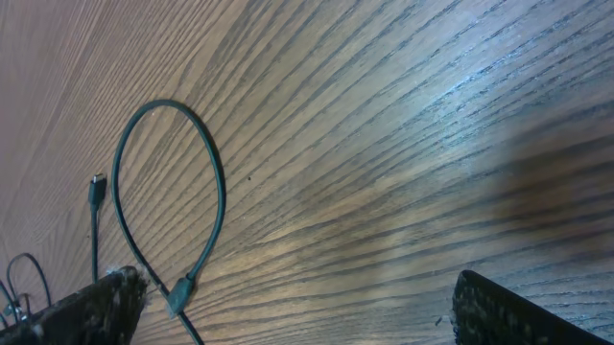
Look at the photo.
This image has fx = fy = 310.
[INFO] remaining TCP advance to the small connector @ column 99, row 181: 0.178 m
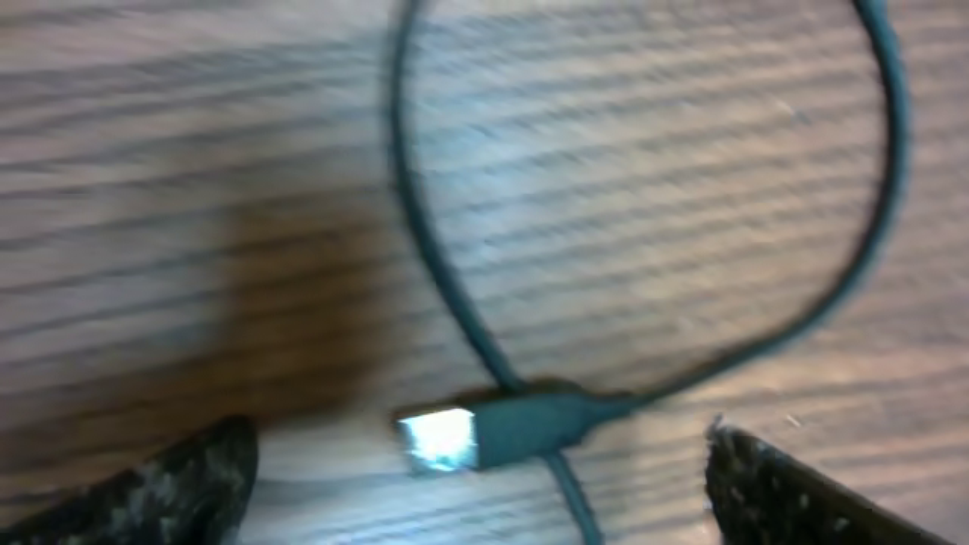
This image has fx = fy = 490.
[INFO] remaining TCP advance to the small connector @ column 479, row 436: 0.012 m
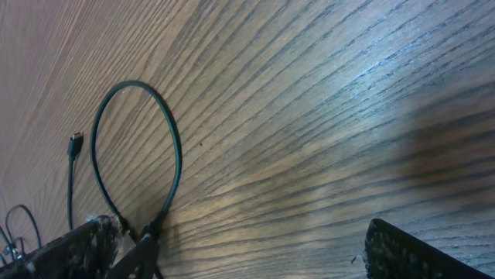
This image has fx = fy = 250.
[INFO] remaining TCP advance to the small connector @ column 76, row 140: 0.179 m
